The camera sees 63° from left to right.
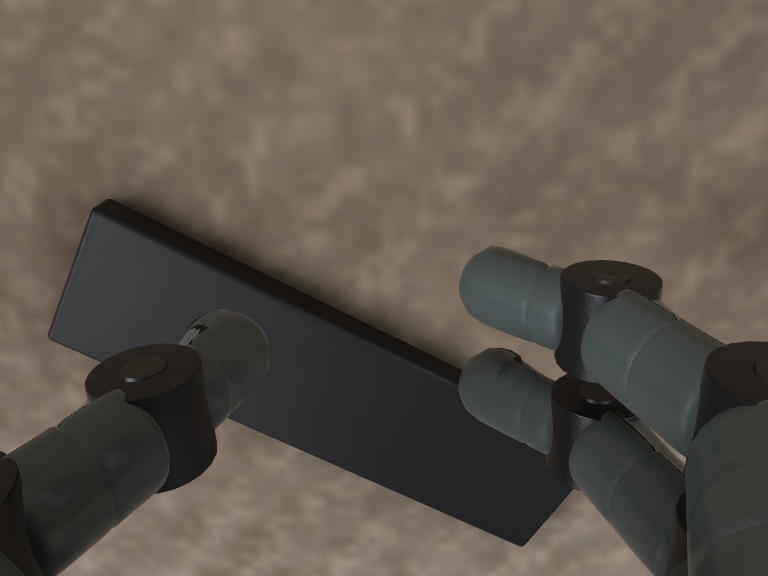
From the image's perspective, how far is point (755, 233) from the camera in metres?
0.188

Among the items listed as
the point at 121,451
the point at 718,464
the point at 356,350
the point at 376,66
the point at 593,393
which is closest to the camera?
the point at 718,464

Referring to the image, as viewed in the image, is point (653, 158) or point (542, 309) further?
point (653, 158)

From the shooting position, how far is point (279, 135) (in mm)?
180

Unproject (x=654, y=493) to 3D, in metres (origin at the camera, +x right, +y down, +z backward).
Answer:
(0.040, 0.030, -0.091)

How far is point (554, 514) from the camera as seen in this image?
23.5cm

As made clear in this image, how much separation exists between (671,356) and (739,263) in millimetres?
132

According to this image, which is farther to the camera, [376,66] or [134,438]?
[376,66]

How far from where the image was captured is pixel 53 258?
0.198m

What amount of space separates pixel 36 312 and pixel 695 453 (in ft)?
0.667

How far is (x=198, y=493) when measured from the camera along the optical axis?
236 mm

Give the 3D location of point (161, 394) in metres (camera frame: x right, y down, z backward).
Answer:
(-0.034, 0.016, -0.096)

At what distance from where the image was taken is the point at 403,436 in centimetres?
20.8

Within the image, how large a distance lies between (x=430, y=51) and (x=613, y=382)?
11.2 centimetres

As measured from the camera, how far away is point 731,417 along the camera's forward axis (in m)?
0.069

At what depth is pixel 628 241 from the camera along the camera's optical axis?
19.0 centimetres

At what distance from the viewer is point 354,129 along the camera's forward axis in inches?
7.04

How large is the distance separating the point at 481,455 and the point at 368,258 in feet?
0.254

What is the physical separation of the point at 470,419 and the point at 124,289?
116 millimetres

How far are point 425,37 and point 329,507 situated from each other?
17.0 cm

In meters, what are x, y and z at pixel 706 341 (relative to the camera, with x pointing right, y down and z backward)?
(0.042, 0.007, -0.082)

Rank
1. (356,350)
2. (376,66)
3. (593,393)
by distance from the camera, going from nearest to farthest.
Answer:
(593,393) → (376,66) → (356,350)

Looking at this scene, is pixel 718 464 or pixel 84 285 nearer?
pixel 718 464
